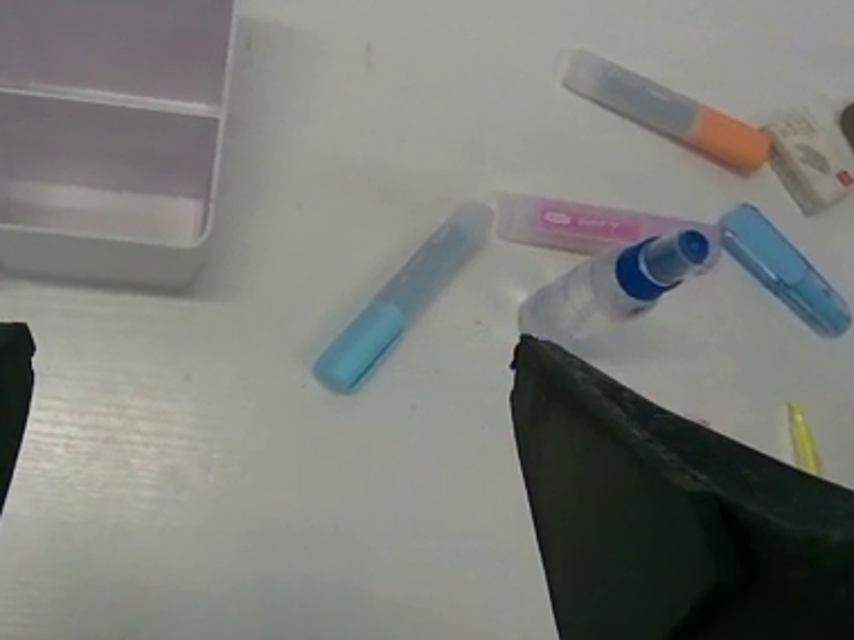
<question>Tell me the sideways distance I'd have to cover to line up with the pink marker.</question>
<answer>right 126 mm</answer>
<question>Quick sanity check: is the yellow pen closer than 240 mm to the end effector tips?</question>
<answer>nope</answer>
<question>How much reach is still needed along the approach axis to get level with the pink marker?</question>
<answer>214 mm</answer>
